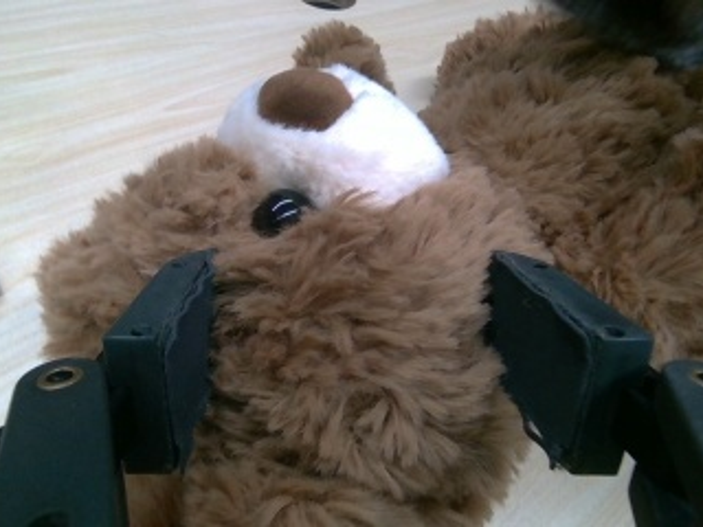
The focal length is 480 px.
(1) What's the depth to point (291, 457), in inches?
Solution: 3 in
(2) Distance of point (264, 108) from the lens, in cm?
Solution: 12 cm
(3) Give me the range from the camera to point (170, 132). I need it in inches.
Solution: 10 in
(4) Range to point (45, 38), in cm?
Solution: 28 cm
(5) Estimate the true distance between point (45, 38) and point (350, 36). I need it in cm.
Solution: 21 cm
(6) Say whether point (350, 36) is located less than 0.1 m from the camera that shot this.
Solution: No
